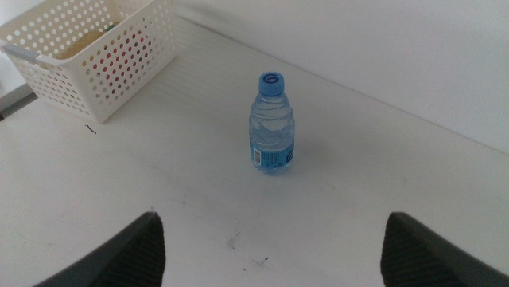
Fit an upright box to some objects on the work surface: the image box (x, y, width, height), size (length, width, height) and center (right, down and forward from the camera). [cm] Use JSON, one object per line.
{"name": "blue plastic water bottle", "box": [249, 72, 46, 103], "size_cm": [5.3, 5.1, 17.6], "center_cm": [2.4, -0.7, 49.4]}

